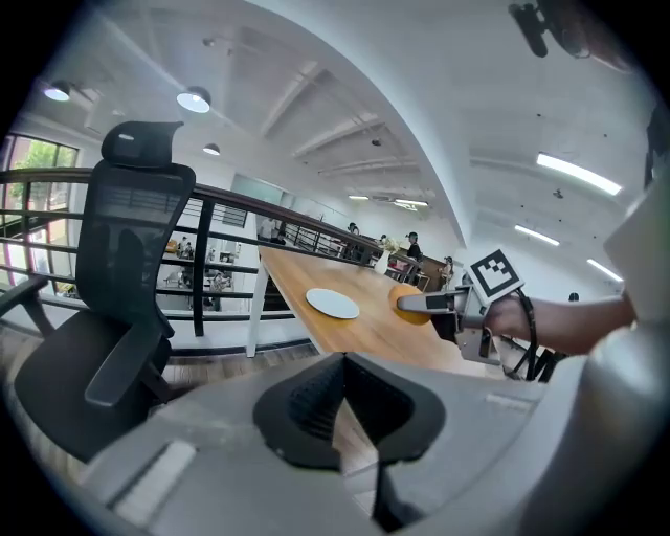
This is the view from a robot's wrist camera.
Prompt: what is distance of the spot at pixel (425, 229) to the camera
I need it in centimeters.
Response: 481.3 centimeters

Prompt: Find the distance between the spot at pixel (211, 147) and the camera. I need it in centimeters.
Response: 313.9 centimeters

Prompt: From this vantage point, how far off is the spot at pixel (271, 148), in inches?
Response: 176.1 inches

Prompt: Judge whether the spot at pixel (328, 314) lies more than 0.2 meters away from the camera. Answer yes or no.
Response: Yes

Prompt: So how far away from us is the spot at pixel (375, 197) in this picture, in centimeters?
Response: 522.5 centimeters

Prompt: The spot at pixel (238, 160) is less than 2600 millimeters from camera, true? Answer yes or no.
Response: No

